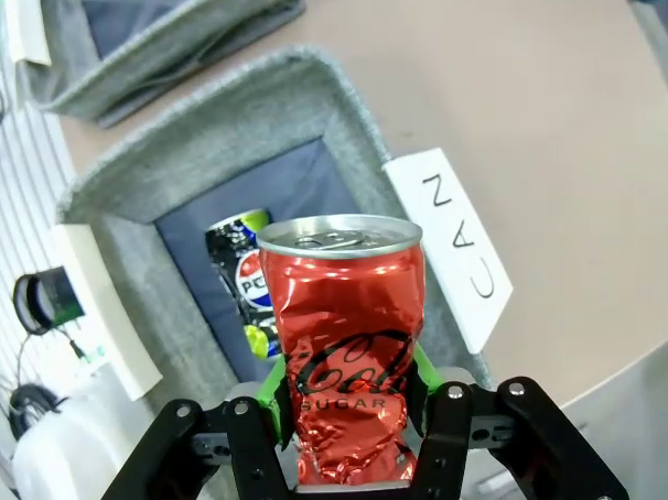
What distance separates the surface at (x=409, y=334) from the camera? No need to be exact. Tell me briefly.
The camera is 121 millimetres from the surface at (x=409, y=334).
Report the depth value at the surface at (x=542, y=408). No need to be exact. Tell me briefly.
I'd estimate 95 millimetres.
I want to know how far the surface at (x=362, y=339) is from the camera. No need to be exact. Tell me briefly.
119 millimetres or so.
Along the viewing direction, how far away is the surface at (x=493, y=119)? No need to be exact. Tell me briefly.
I'd estimate 303 millimetres.
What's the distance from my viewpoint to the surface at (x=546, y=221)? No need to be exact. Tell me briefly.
The surface at (x=546, y=221) sits about 301 millimetres away.
